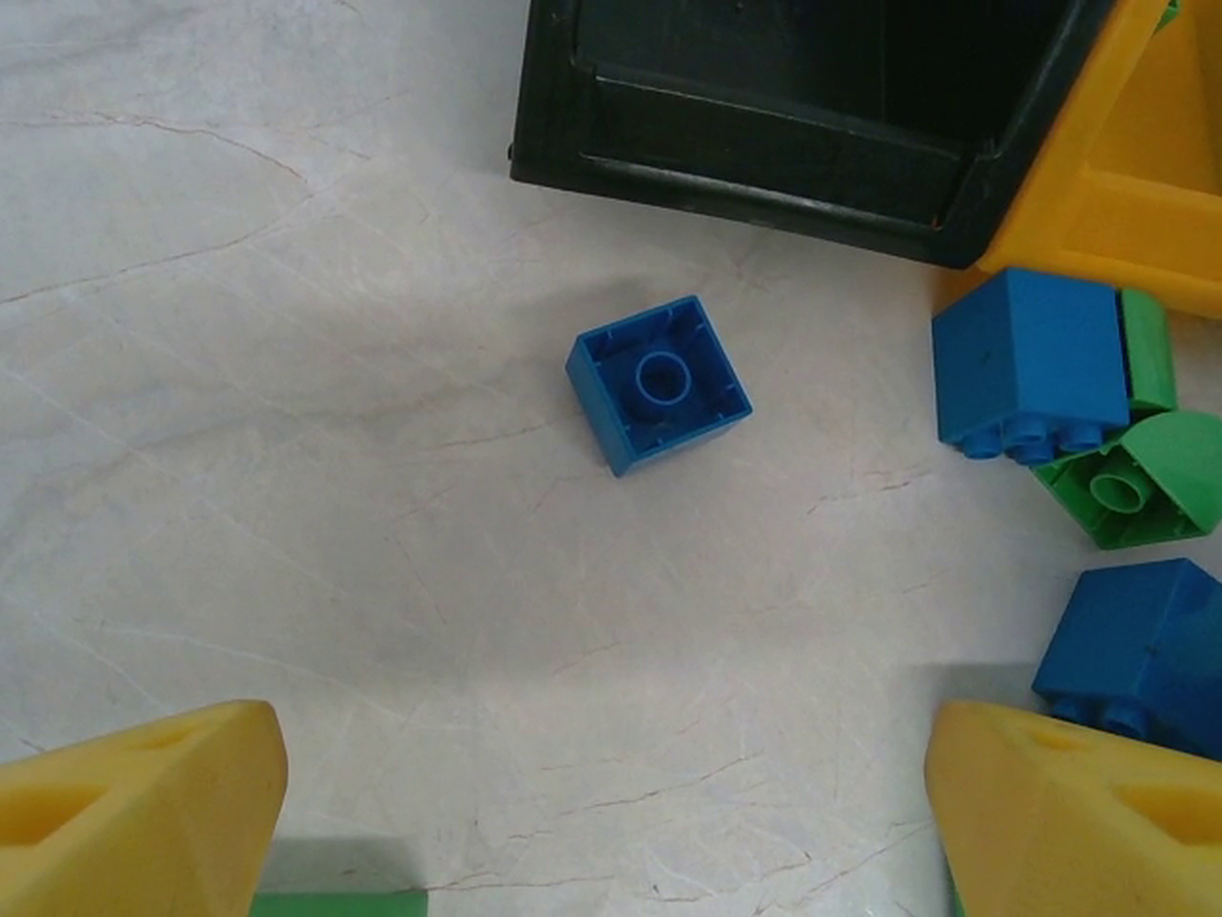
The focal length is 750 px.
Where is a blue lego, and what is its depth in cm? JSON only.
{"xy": [652, 373], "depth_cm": 17.9}
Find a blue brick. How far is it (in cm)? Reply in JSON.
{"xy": [1131, 667], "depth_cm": 17.6}
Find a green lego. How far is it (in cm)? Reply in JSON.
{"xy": [1148, 488], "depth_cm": 19.0}
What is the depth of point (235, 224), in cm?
18.5
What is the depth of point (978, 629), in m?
0.197
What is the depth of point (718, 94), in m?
0.166
